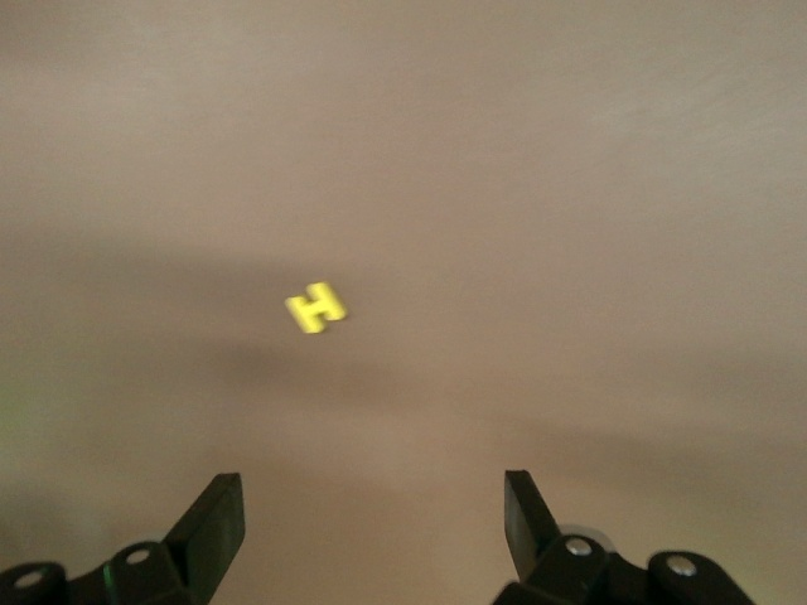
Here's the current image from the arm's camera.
What is the current distance between the fingertips and the small yellow letter? Report lengths in millimetres. Digits only.
222

